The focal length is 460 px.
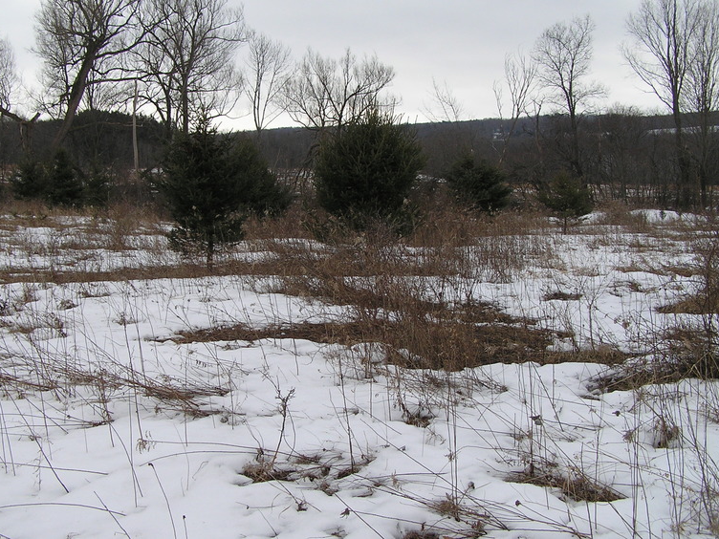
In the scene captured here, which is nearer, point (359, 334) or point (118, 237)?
point (359, 334)

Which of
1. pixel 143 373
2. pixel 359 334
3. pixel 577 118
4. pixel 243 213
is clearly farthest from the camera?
pixel 577 118

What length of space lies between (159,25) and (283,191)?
16.7 meters

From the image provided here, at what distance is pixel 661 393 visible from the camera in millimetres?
2911

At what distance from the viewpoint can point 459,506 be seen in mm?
2081

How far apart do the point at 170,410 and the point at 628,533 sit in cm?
263

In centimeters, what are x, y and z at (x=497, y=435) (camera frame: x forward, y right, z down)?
(273, 81, 97)

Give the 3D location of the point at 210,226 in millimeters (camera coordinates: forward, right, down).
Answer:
(8202, -2649, -774)

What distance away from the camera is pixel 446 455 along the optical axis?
2.47m

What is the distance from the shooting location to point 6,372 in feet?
11.6

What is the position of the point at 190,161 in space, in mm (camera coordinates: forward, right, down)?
(7787, -2857, -1836)

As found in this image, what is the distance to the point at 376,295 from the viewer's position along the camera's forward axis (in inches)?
203

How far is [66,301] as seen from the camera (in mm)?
5533

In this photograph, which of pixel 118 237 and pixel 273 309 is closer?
pixel 273 309

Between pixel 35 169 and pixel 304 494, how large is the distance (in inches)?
907

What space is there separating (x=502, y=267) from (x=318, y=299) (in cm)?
307

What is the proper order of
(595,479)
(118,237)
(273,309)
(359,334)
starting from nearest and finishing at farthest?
(595,479) → (359,334) → (273,309) → (118,237)

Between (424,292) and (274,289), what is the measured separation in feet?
7.96

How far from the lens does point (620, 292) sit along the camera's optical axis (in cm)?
619

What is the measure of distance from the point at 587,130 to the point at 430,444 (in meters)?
39.2

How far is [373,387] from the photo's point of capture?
11.3 ft

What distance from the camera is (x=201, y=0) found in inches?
1089

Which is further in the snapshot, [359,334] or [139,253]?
[139,253]
